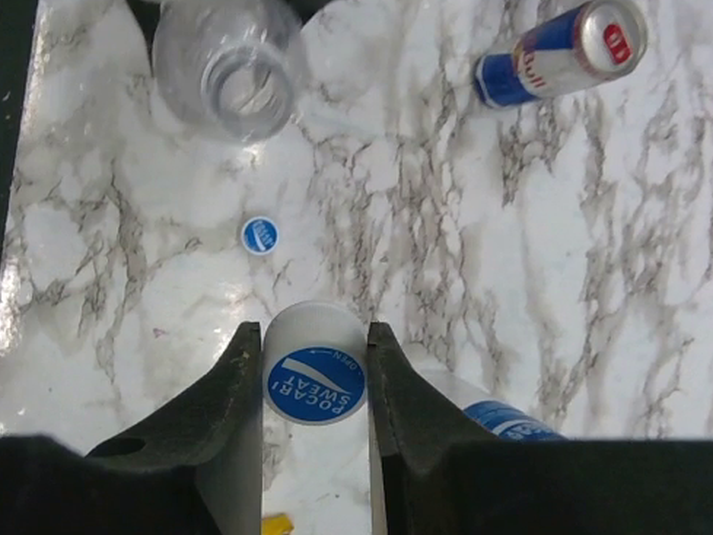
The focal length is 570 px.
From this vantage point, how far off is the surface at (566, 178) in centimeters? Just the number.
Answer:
51.7
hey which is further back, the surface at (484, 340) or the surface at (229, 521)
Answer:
surface at (484, 340)
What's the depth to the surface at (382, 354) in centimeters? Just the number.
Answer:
11.7
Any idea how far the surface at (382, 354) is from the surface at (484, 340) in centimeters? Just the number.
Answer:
40.6
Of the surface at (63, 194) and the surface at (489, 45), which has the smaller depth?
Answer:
surface at (63, 194)
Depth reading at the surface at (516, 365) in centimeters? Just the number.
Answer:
52.0
